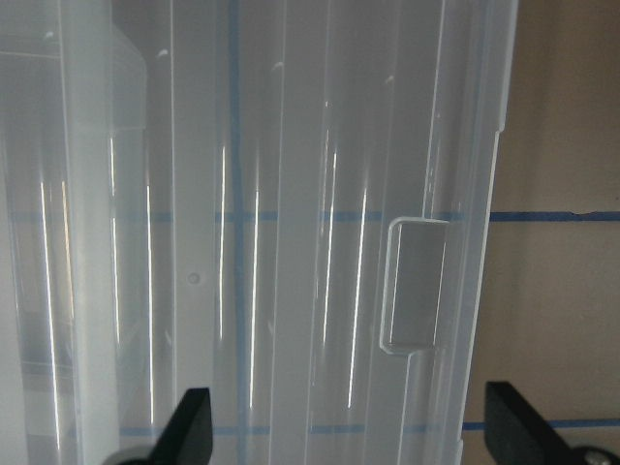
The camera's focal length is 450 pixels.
Query: Camera distance of the point at (44, 50), in millimeters?
Result: roughly 409 millimeters
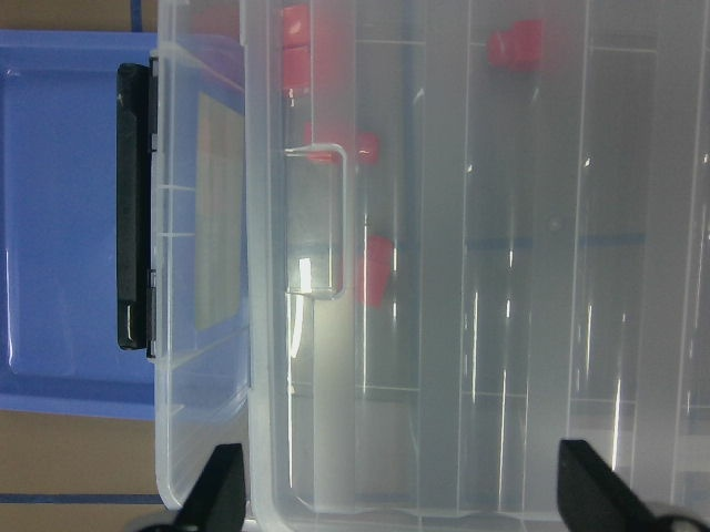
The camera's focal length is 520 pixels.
Query: Camera distance of the point at (42, 128), in millimeters?
Result: roughly 475 millimeters
